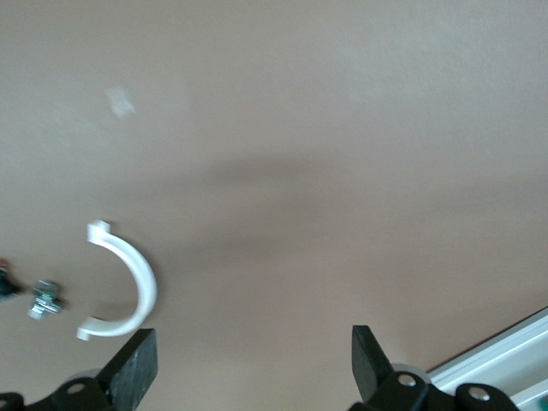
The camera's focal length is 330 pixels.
> How far from point column 74, row 326 is point column 514, row 122? I need it in inches.
26.7
> How far from point column 223, row 259 is point column 175, row 67? I need it in inches.
10.1
> How far from point column 38, row 19 is point column 521, row 359? I need it in inches.
29.1
> Please verify whether the lens is less than 31 inches from point column 38, row 19. Yes or no?
Yes
> What's the distance to point column 175, row 67 from the camera position? I need it in inches.
15.7
> distance from camera to point column 514, row 122? I need it in inches.
14.7
> By what amount is point column 74, row 326 deeper than point column 521, row 359? I need it in inches.
4.2
